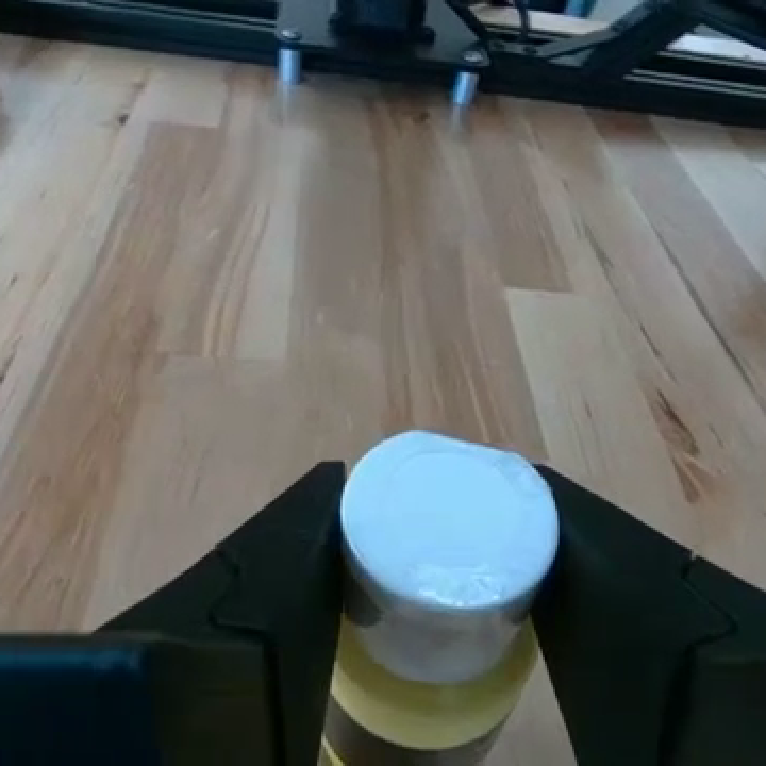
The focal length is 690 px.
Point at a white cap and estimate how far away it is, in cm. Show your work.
Pixel: (445, 503)
Endpoints: (448, 439), (448, 681)
Size in pixels = 681 - 439 = 242 px
Real size: about 3.2 cm
Distance from the camera = focal length * real size / size in pixels = 690 * 3.2 / 242 = 9.1 cm
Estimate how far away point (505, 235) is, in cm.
31.8
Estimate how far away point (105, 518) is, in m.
0.19
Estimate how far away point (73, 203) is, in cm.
29.0
